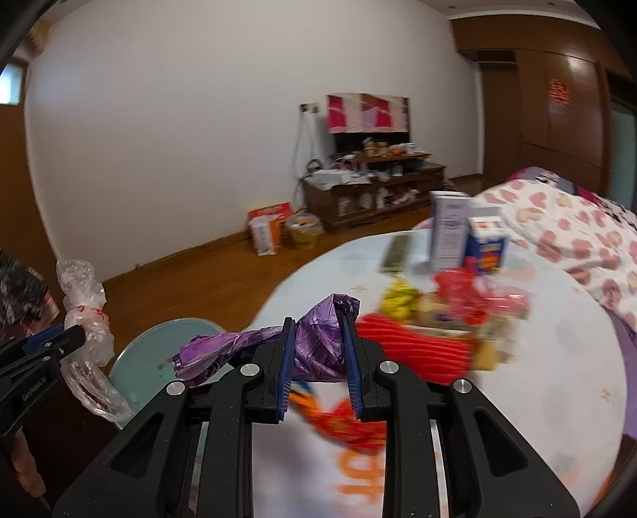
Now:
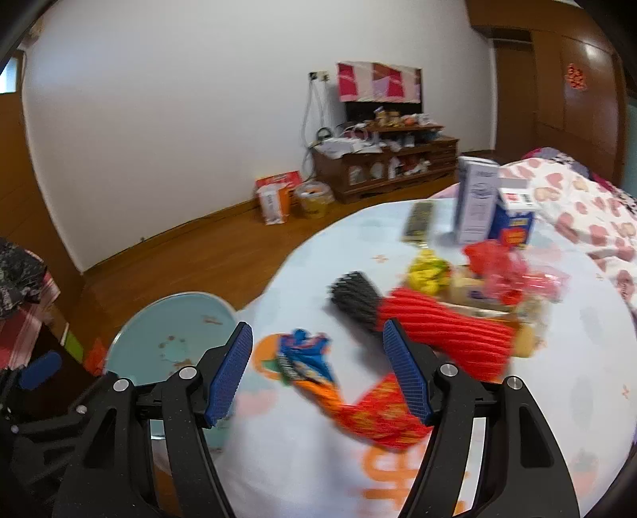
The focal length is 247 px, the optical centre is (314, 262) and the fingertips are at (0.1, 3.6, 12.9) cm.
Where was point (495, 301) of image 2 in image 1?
[461, 322]
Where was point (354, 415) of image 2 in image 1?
[328, 420]
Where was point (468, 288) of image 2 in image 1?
[435, 312]
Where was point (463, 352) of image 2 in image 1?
[421, 365]
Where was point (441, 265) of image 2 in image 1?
[412, 293]
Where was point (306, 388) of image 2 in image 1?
[290, 399]
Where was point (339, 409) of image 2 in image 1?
[317, 416]
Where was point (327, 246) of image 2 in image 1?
[311, 278]
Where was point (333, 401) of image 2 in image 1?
[312, 409]
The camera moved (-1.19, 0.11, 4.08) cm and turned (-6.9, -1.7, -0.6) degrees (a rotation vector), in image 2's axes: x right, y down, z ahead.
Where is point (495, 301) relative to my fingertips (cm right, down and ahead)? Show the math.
In image 1: (461, 322)
Lens distortion: too large to triangulate
Estimated depth: about 19.5 cm
Right of the camera: about 18.1 cm
Down from the camera: about 4.0 cm
Offset = (right, down, depth) - fingertips = (18.1, 4.0, 19.5) - (0.1, 3.6, 12.9) = (18.0, 0.4, 6.6) cm
Between the fingers? no
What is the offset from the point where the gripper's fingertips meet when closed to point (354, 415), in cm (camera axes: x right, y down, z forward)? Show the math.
In image 1: (328, 420)
Lens distortion: too large to triangulate
Estimated depth: about 15.2 cm
Right of the camera: about 2.9 cm
Down from the camera: about 11.1 cm
Offset = (right, down, depth) - fingertips = (2.9, 11.1, 15.2) - (0.1, 3.6, 12.9) = (2.8, 7.5, 2.3) cm
Between the fingers? no
